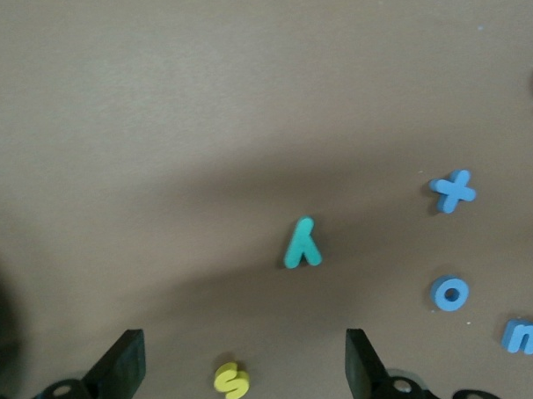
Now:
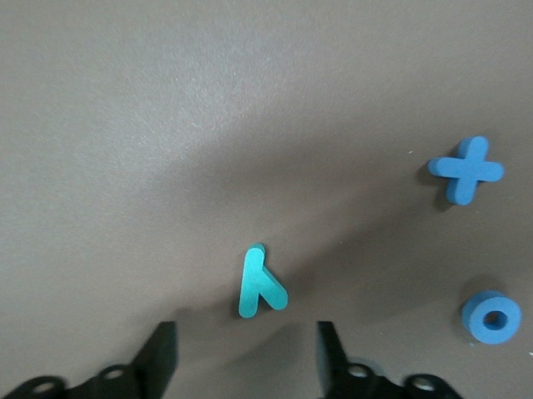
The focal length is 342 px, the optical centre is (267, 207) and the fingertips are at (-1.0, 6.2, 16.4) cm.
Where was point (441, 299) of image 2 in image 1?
[420, 275]
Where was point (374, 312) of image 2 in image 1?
[373, 278]
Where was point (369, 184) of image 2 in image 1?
[389, 189]
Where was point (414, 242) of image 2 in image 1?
[410, 233]
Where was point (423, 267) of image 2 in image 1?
[412, 252]
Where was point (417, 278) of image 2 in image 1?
[407, 258]
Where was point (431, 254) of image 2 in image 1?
[419, 243]
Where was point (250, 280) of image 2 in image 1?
[298, 241]
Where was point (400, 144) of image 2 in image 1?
[415, 165]
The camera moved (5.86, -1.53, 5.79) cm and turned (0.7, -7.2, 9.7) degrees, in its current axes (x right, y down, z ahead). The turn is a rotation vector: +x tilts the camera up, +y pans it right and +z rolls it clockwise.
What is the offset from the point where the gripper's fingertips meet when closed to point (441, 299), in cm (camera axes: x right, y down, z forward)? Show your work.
Same point in image 1: (420, 275)
Lens distortion: small
Without the rotation = (420, 275) rotated by (-0.7, 7.2, -9.7) degrees = (486, 252)
Disparity in y = 252 - 299 = -47 px
Pixels from centre = 252 - 207 = 45 px
Depth = (focal length · move down - pixels from centre · move ahead) / disparity = (342 · (-1.53) - 45 · 5.79) / (-47) = (-523.26 - 260.55) / (-47) = -783.81 / (-47) = 16.7 cm
Right of the camera = (x - centre x) · depth / focal length = (441 - 267) · 16.7 / 342 = 8.5 cm
Down from the camera = (y - centre y) · depth / focal length = (299 - 207) · 16.7 / 342 = 4.5 cm
Offset = (right, down, depth) - fingertips = (8.5, 4.5, 16.7) - (-1.0, 6.2, 16.4) = (9.5, -1.7, 0.3) cm
If I closed now, would that point be between the fingertips? no
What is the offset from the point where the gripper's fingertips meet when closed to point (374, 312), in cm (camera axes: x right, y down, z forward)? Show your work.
Same point in image 1: (373, 278)
Lens distortion: small
Without the rotation = (373, 278) rotated by (-0.7, 7.2, -9.7) degrees = (434, 262)
Disparity in x = 434 - 374 = 60 px
Pixels from centre = 434 - 267 = 167 px
Depth = (focal length · move right - pixels from centre · move ahead) / disparity = (342 · 5.86 - 167 · 5.79) / 60 = (2004.12 - 966.93) / 60 = 1037.19 / 60 = 17.3 cm
Right of the camera = (x - centre x) · depth / focal length = (374 - 267) · 17.3 / 342 = 5.4 cm
Down from the camera = (y - centre y) · depth / focal length = (312 - 207) · 17.3 / 342 = 5.3 cm
Offset = (right, down, depth) - fingertips = (5.4, 5.3, 17.3) - (-1.0, 6.2, 16.4) = (6.4, -0.9, 0.9) cm
If I closed now, would that point be between the fingertips? no
